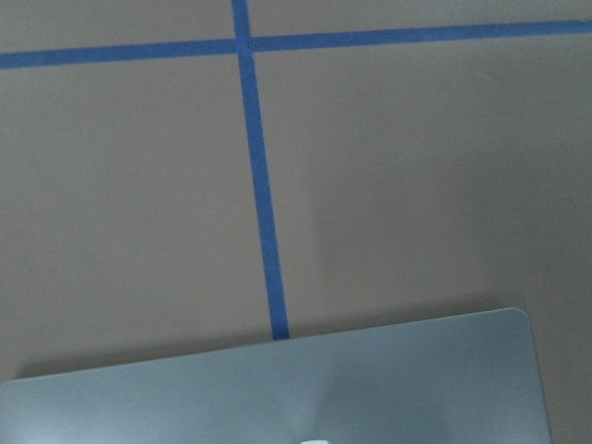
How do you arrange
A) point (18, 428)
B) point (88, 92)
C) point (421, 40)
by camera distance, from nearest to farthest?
1. point (18, 428)
2. point (88, 92)
3. point (421, 40)

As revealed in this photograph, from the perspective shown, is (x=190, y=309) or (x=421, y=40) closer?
(x=190, y=309)

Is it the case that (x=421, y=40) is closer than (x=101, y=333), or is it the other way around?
(x=101, y=333)

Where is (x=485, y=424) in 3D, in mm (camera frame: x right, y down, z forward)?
(110, 117, 249)

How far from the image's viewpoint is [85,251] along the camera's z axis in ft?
0.822

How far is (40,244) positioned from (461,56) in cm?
28.9

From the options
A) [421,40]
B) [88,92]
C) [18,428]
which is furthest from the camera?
[421,40]

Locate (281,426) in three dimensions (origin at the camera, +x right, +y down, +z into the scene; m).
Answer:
(-0.008, 0.113, 0.239)

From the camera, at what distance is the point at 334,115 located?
27.4 cm

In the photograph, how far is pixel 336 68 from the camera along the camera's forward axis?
0.278m

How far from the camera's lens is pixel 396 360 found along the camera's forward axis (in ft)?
0.818

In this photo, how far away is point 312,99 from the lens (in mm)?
274

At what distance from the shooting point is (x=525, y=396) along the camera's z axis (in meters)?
0.253

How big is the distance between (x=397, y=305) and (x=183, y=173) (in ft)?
0.504

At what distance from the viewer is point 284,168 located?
0.267 metres

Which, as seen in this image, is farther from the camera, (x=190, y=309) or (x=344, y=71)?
(x=344, y=71)

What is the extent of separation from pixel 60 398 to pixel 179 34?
224 mm

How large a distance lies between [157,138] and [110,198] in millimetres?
46

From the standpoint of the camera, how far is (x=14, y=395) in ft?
0.753

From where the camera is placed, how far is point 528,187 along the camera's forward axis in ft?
0.920

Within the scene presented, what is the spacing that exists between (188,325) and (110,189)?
9.3cm

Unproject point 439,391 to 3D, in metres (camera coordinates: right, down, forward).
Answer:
(0.084, 0.098, 0.249)

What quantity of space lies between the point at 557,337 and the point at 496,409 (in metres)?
0.063
